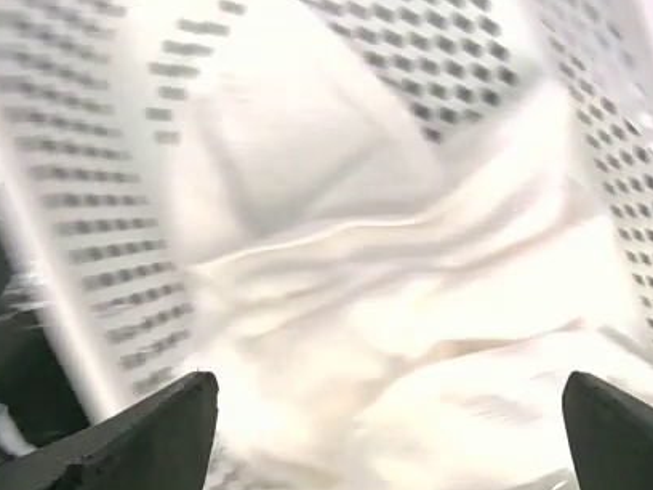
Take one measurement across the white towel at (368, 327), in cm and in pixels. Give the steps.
Real size ≈ 20.3 cm
Edges: (200, 347), (632, 296)
Size in the image = √((632 - 200)² + (347 - 296)²) = 435 px
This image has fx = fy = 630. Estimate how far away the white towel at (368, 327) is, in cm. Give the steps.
Depth = focal length · real size / size in the image = 630 · 20.3 / 435 = 29.4 cm
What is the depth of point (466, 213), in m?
0.29
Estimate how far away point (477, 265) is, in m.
0.30
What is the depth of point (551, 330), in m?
0.30
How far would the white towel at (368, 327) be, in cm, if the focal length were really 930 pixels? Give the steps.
Depth = focal length · real size / size in the image = 930 · 20.3 / 435 = 43.4 cm
